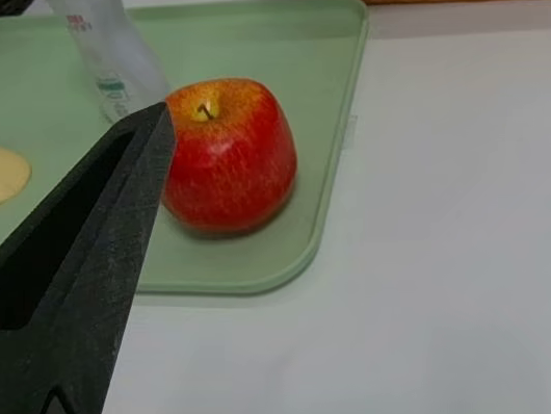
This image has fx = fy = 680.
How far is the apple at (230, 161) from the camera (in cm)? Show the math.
Actual size ≈ 8.1 cm
Edges: (229, 236), (233, 77)
Apparent size = √((233 − 229)² + (236 − 77)²) = 159 px
Distance = focal length × actual size ÷ apparent size = 680 × 8.1 ÷ 159 = 34.6 cm
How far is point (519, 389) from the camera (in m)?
0.282
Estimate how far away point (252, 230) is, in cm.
36.6
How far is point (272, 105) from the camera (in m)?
0.340
